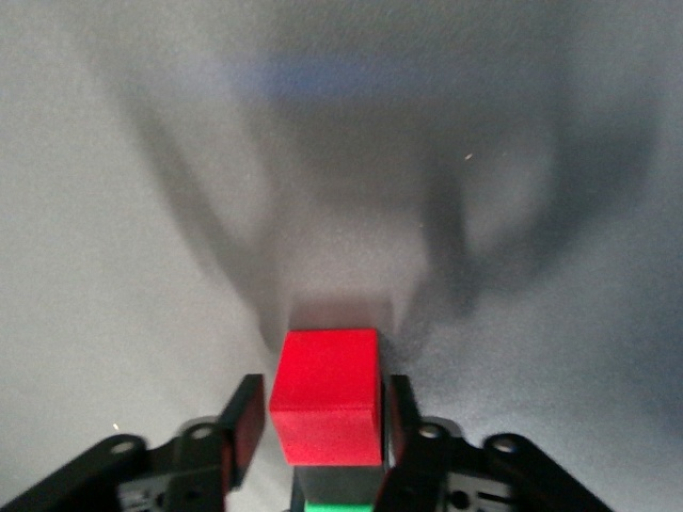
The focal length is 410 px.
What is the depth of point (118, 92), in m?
0.109
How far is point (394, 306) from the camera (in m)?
0.147
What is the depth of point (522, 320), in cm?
14.6
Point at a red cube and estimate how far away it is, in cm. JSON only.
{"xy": [326, 415], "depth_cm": 13.0}
